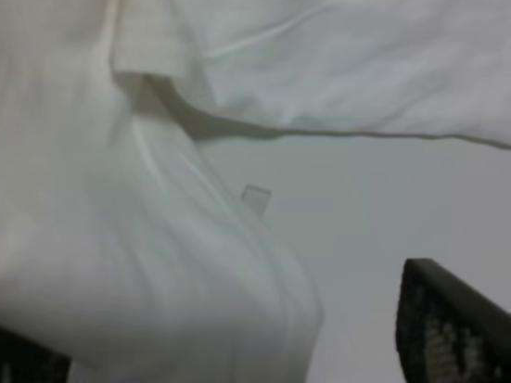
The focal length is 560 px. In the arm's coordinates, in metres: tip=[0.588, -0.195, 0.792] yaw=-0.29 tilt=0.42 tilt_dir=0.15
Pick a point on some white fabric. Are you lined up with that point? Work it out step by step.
White fabric: pixel (153, 248)
Where the gripper would land: (192, 264)
Error right in the picture ≈ -0.011 m
Error up in the picture ≈ 0.006 m
Picture right, in the arm's axes = (cos(yaw), sin(yaw)) = (cos(-0.29), sin(-0.29)) = (0.958, -0.286)
Picture up, in the arm's axes = (-sin(yaw), cos(yaw)) = (0.286, 0.958)
Move = error right · picture right + error up · picture up = -0.011 · (0.958, -0.286) + 0.006 · (0.286, 0.958) = (-0.009, 0.009) m
New position = tip + move = (0.588, -0.195) + (-0.009, 0.009) = (0.579, -0.186) m
Length of the move = √((-0.009)² + 0.009²) = 0.013 m
Lined up (within 0.02 m)? 0.013 < 0.02, so yes
